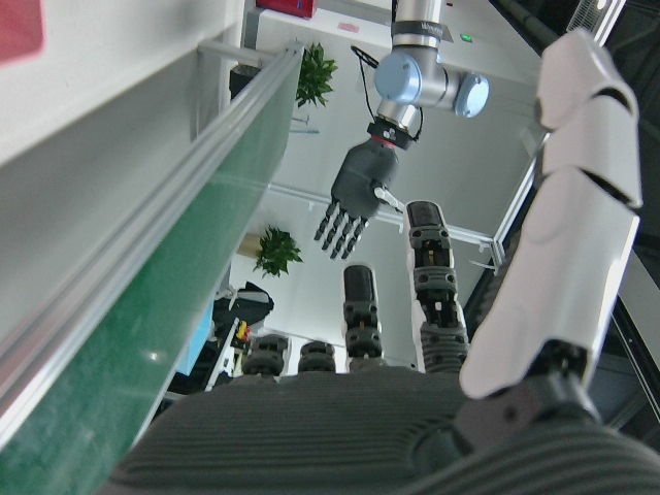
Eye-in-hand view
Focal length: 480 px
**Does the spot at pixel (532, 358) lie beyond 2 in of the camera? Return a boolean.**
true

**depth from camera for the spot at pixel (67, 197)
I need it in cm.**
69.8

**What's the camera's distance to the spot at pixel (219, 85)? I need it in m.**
1.296

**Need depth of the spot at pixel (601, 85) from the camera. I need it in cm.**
11.5

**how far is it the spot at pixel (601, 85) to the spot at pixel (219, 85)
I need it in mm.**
1303

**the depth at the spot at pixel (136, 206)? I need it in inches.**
20.3

